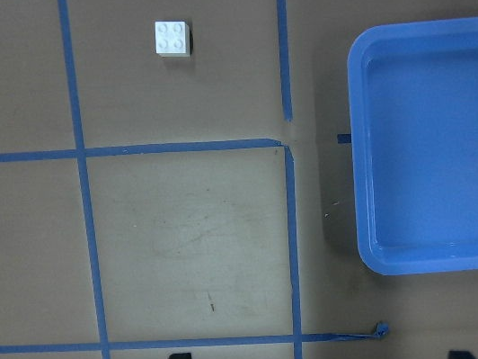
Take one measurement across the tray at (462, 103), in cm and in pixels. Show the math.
Actual size ≈ 26.7 cm
Edge pixels: (459, 18), (474, 268)
Apparent size = √((474 - 459)² + (268 - 18)²) = 250 px
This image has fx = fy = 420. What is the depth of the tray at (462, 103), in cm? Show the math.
Distance = focal length × actual size / apparent size = 420 × 26.7 / 250 = 44.9 cm
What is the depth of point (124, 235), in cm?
49.8
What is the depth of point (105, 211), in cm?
49.4
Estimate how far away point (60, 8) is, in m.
0.462
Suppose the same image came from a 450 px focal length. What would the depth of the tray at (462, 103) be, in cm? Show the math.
Distance = focal length × actual size / apparent size = 450 × 26.7 / 250 = 48.1 cm
